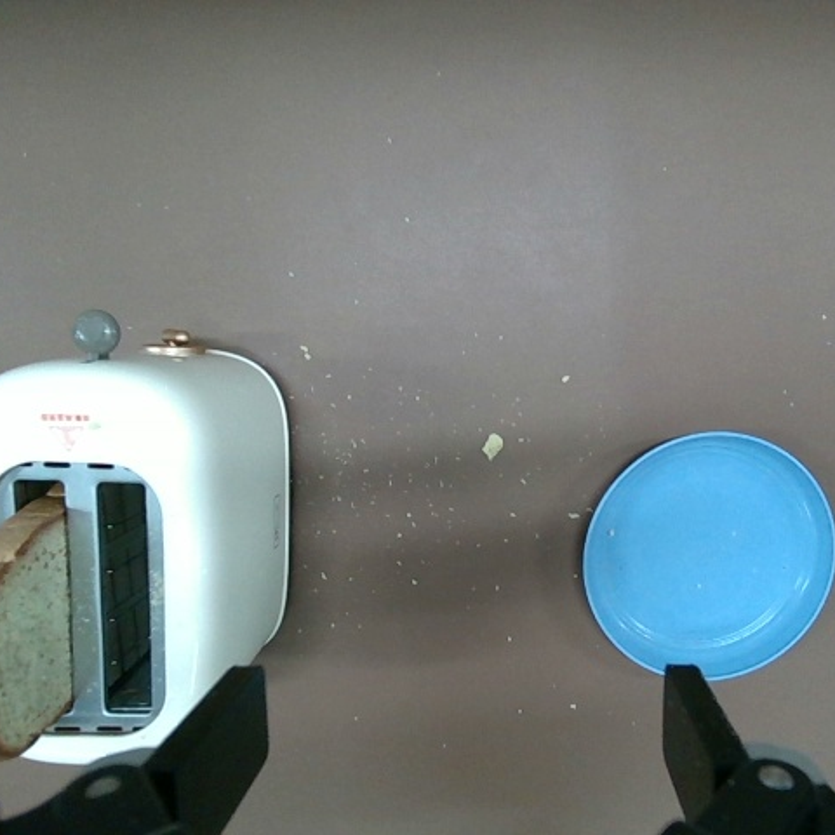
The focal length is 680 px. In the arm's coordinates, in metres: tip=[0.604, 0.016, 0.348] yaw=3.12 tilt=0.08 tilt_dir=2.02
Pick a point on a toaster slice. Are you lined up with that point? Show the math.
Toaster slice: pixel (18, 635)
Where the gripper would land: (480, 433)
Error right in the picture ≈ -0.218 m
Error up in the picture ≈ -0.055 m
Picture right, in the arm's axes = (cos(yaw), sin(yaw)) = (cos(3.12), sin(3.12)) = (-1.000, 0.022)
Picture up, in the arm's axes = (-sin(yaw), cos(yaw)) = (-0.022, -1.000)
Move = error right * picture right + error up * picture up = -0.218 * (-1.000, 0.022) + (-0.055) * (-0.022, -1.000) = (0.219, 0.050) m
New position = tip + move = (0.604, 0.016) + (0.219, 0.050) = (0.823, 0.066) m
Distance to move = sqrt(0.219^2 + 0.050^2) = 0.225 m
Lined up (within 0.02 m)? 0.225 >= 0.02, so no
